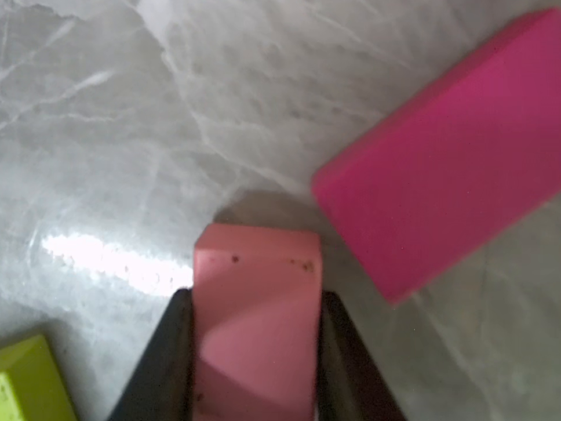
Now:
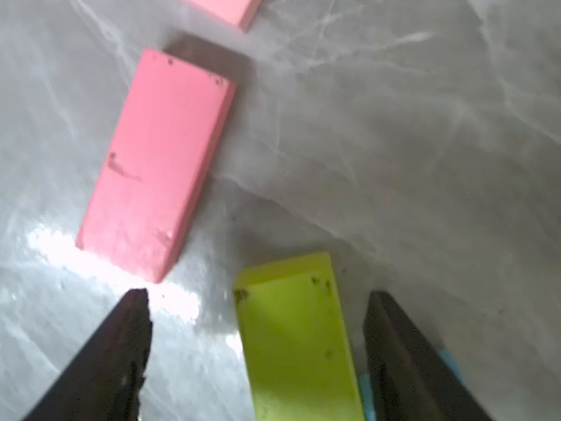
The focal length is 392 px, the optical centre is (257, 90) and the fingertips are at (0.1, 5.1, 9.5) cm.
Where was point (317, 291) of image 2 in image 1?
out of view
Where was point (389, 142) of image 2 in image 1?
[86, 204]
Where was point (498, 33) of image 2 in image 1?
[183, 57]
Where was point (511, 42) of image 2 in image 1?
[198, 65]
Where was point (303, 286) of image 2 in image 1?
out of view
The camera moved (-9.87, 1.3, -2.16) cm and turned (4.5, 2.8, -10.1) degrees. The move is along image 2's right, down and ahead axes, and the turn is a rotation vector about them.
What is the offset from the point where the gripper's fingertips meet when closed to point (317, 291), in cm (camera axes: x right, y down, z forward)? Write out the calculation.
Match in image 1: out of view, so can't triangulate
Depth by eye ~ 11.0 cm
Right of the camera ~ 1.7 cm
Down from the camera ~ 5.3 cm
Offset = (right, down, depth) - fingertips = (1.7, 5.3, 11.0) - (0.1, 5.1, 9.5) = (1.6, 0.2, 1.5) cm
Is that point where the fingertips would close? maybe
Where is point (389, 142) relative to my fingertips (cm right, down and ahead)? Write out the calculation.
Match in image 1: (86, 204)
Lens distortion: small
Corrected for the turn = (86, 204) rotated by (-4.5, -2.8, 10.1) degrees = (37, 206)
Shift in x = 37 - 389 = -352 px
Pixels from centre = 37 - 257 = -220 px
Depth = (focal length * move right - pixels from centre * move ahead) / shift = (392 * (-9.87) - (-220) * (-2.16)) / (-352) = (-3869.04 - 475.2) / (-352) = -4344.24 / (-352) = 12.3 cm
Right of the camera = (x - centre x) * depth / focal length = (389 - 257) * 12.3 / 392 = 4.1 cm
Down from the camera = (y - centre y) * depth / focal length = (142 - 90) * 12.3 / 392 = 1.6 cm
Offset = (right, down, depth) - fingertips = (4.1, 1.6, 12.3) - (0.1, 5.1, 9.5) = (4.0, -3.5, 2.8) cm
Is that point where the fingertips would close? no
